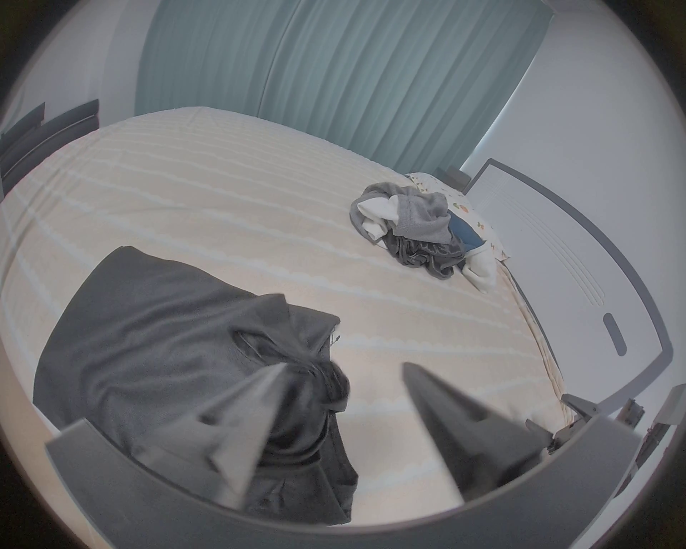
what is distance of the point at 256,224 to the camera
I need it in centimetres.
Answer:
27.2 centimetres
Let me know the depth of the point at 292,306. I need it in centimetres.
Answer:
19.8 centimetres
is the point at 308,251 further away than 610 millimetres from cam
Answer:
no
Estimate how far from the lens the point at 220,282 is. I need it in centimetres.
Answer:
17.2 centimetres
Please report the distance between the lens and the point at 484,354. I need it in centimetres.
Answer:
29.2 centimetres
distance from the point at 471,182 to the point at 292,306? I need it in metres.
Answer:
1.510 metres
